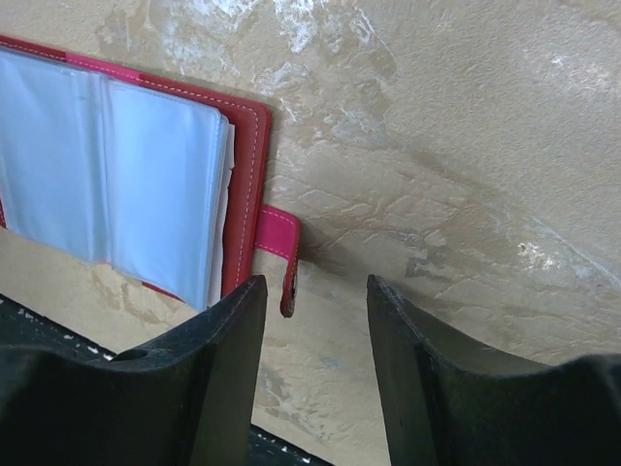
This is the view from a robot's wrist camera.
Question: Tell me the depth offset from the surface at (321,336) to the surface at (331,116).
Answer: -42mm

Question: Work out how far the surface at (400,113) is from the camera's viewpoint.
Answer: 133mm

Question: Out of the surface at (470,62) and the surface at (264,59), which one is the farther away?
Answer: the surface at (264,59)

